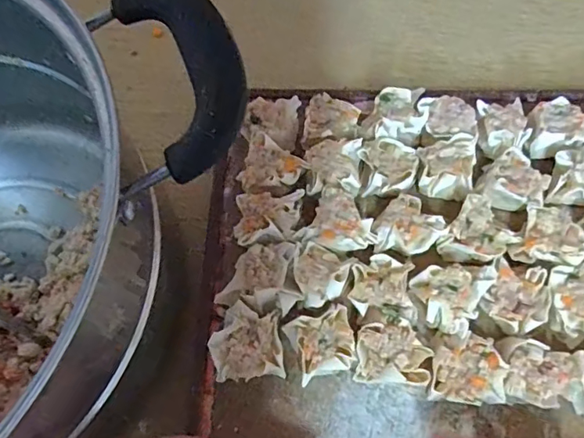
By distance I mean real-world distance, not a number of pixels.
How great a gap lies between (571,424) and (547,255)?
86 millimetres

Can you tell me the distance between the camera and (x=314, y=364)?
25.5 centimetres

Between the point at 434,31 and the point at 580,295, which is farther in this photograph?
the point at 434,31

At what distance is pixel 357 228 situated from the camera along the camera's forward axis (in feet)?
0.91

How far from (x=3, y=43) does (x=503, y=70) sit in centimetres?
31.2

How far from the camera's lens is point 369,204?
1.009 ft

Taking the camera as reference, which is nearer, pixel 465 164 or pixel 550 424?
pixel 550 424

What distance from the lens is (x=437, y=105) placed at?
1.005ft

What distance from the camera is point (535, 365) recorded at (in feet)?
0.82

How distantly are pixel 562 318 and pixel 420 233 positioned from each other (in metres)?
0.08

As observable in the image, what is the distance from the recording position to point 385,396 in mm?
268

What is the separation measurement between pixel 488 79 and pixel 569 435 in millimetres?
227

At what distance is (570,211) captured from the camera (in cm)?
30.1

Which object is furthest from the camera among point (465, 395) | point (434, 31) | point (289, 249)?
point (434, 31)

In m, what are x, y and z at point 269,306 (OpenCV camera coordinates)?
(-0.012, 0.048, 0.281)

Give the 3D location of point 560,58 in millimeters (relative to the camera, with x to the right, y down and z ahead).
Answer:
(187, -112, 357)

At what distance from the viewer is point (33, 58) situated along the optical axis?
27.6 centimetres

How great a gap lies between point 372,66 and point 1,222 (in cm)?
27.0

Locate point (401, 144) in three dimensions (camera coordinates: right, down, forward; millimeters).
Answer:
(64, -44, 300)

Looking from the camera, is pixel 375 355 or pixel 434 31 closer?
pixel 375 355

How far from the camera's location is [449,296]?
26.5 centimetres

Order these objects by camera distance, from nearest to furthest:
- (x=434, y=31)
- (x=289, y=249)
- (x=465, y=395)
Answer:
(x=465, y=395), (x=289, y=249), (x=434, y=31)

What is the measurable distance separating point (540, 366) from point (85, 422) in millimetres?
213
